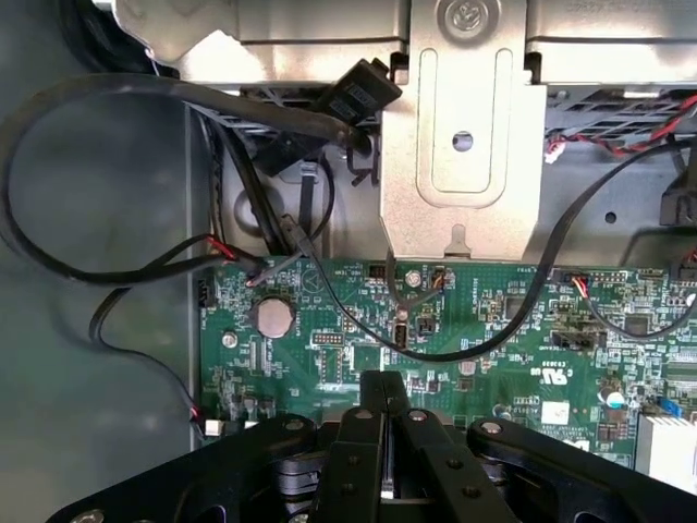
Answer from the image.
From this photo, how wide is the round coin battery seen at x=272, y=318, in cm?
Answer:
2.3
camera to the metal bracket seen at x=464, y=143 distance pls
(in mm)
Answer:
129
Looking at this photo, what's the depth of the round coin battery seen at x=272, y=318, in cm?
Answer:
22.0
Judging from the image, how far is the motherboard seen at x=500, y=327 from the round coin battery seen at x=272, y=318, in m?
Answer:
0.115
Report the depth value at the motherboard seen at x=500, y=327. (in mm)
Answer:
216
